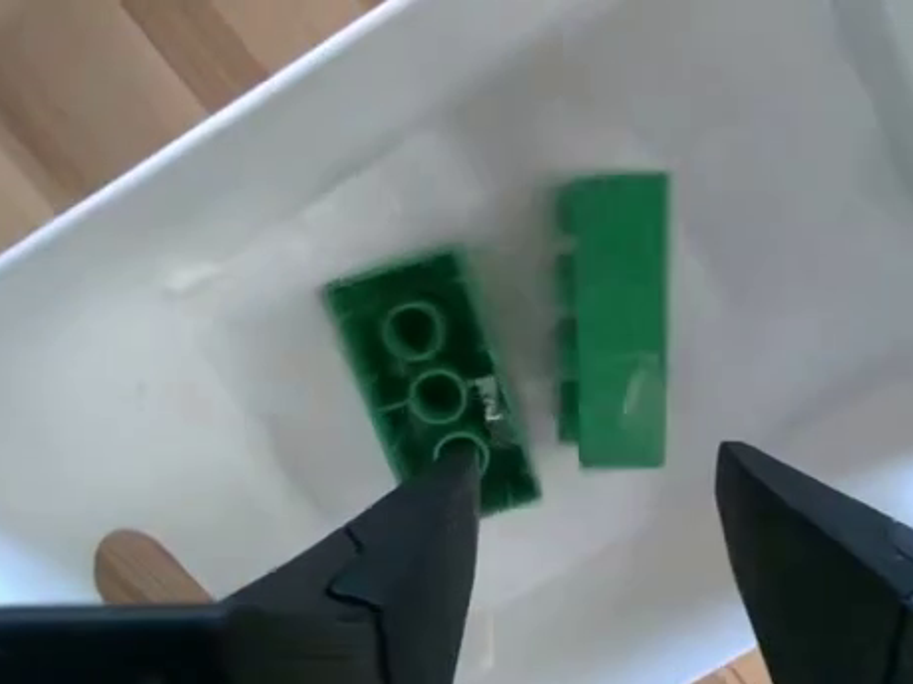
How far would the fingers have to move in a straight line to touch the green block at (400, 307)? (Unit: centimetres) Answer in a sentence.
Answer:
The gap from the gripper tips to the green block at (400, 307) is around 6.6 cm.
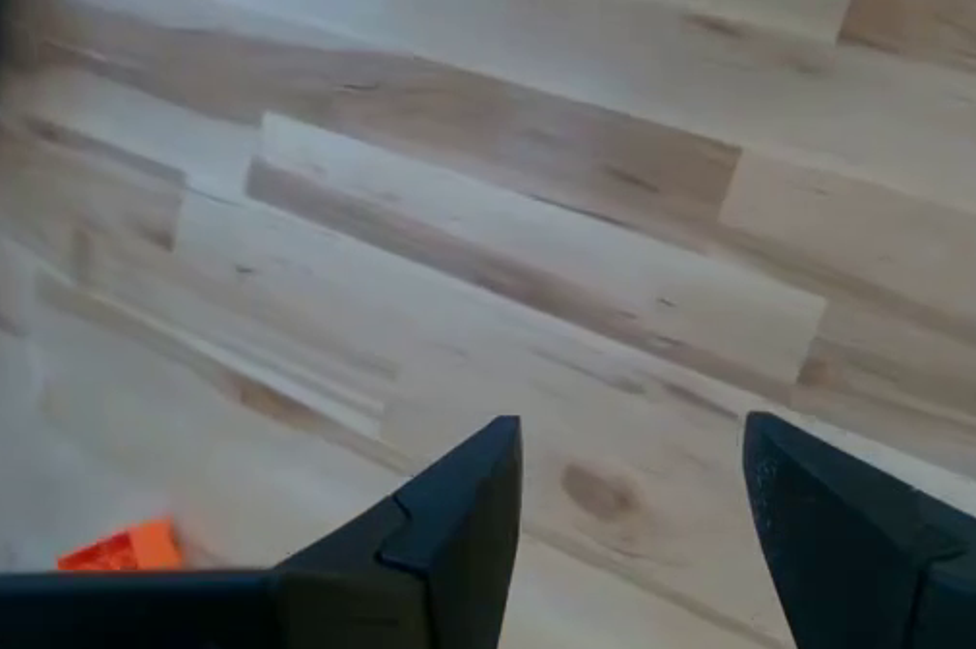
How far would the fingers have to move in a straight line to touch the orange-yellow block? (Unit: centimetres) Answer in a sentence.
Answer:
The gap from the gripper tips to the orange-yellow block is around 34.6 cm.
